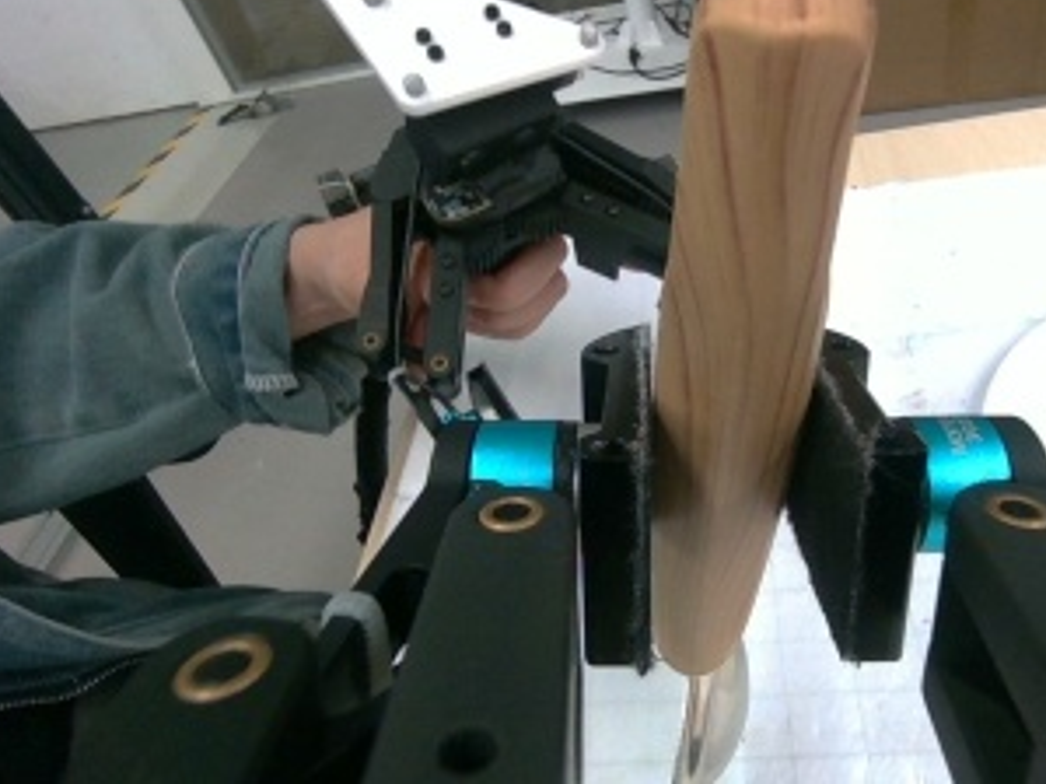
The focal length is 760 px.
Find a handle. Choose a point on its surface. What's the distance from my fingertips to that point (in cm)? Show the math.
Where the fingertips would meet: pixel (700, 406), depth ≈ 11.2 cm
Handle: pixel (785, 19), depth ≈ 6.5 cm
Forward = object depth - fingertip depth = 6.5 - 11.2 = -4.7 cm
Right of the fingertips ≈ 0.4 cm
Down from the fingertips ≈ -3.6 cm
Total distance = sqrt(forward^2 + right^2 + down^2) = sqrt((-4.7)^2 + 0.4^2 + (-3.6)^2) = 5.9 cm
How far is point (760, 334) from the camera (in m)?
0.081
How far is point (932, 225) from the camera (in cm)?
42.9
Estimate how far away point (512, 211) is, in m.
0.265
